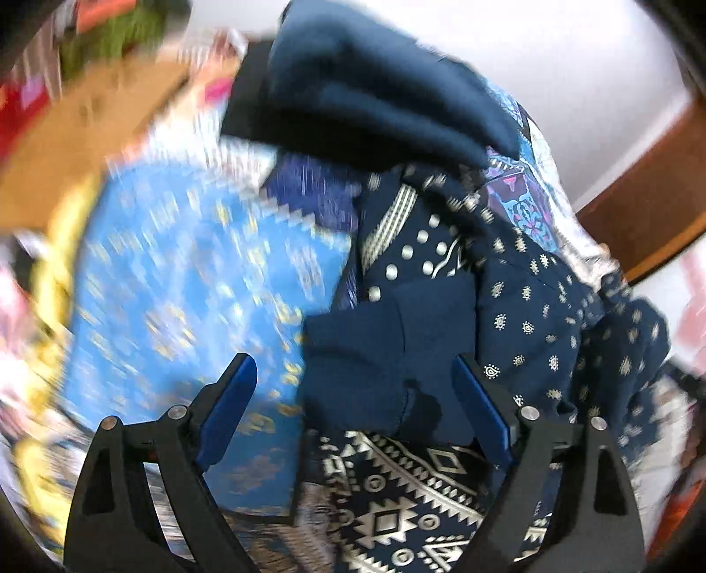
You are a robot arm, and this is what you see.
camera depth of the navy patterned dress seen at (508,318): 16.6 cm
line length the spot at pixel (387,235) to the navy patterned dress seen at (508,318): 10.5 cm
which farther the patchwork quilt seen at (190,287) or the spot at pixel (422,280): the spot at pixel (422,280)
